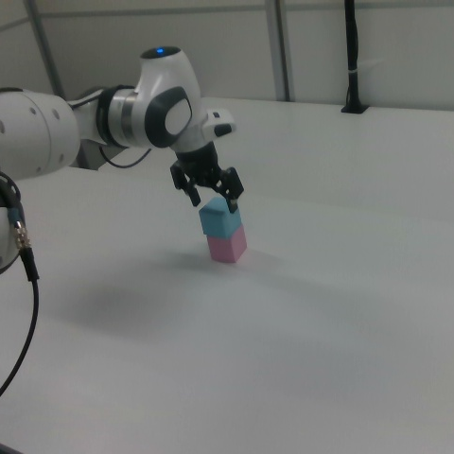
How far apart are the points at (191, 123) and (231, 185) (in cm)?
14.8
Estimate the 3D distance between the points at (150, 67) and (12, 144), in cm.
33.0
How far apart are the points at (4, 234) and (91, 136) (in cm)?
38.6
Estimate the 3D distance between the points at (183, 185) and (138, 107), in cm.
29.0
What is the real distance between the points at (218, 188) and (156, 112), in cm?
24.7
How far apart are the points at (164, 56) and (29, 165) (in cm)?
33.3
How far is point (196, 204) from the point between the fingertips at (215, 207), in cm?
4.4
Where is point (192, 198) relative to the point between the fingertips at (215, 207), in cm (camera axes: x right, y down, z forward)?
-4.7, -1.9, -0.1
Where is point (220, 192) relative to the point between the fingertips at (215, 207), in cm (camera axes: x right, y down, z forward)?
1.7, -2.7, -6.4
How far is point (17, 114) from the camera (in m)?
0.672
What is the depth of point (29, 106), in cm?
69.3
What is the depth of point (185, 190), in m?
1.168
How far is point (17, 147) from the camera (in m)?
0.668
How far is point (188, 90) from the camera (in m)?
0.974
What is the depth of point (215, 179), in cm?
110.2
